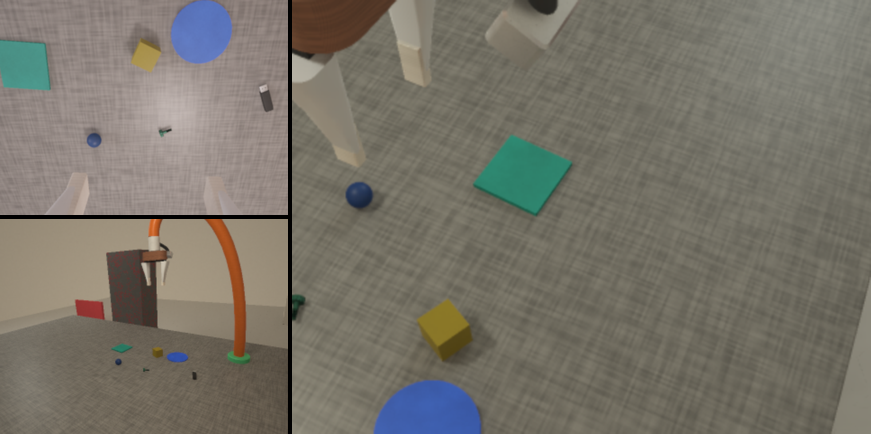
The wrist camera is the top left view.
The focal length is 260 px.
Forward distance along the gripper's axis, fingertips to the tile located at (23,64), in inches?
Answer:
12.5 inches ahead.
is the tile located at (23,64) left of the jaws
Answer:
yes
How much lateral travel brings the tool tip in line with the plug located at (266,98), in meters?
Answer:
That's 0.206 meters right.
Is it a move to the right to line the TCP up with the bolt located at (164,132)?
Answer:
yes
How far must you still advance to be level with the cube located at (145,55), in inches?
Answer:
11.5 inches.
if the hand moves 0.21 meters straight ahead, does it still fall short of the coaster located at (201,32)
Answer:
yes
